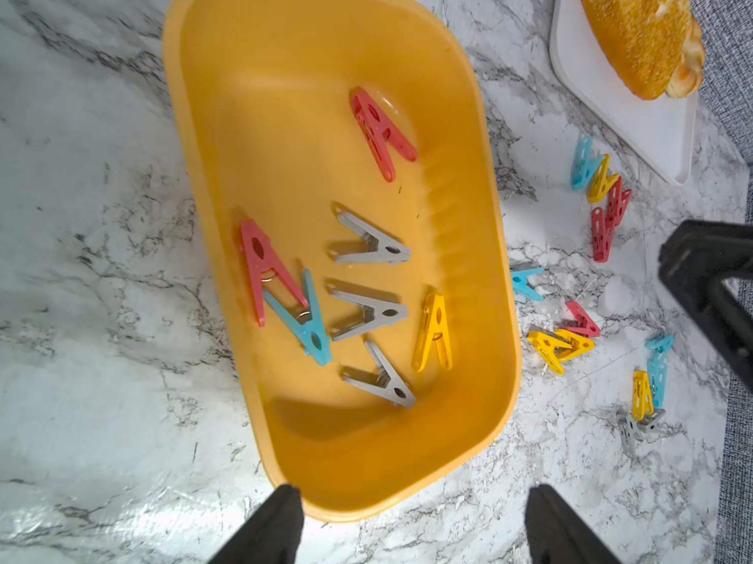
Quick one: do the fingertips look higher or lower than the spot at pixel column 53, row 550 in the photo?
Higher.
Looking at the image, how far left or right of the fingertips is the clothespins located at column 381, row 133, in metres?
Left 0.017 m.
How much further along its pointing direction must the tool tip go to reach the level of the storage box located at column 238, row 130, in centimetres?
Approx. 14.9 cm.
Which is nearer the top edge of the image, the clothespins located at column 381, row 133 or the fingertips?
The clothespins located at column 381, row 133.
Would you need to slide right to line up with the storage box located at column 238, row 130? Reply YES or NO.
NO.
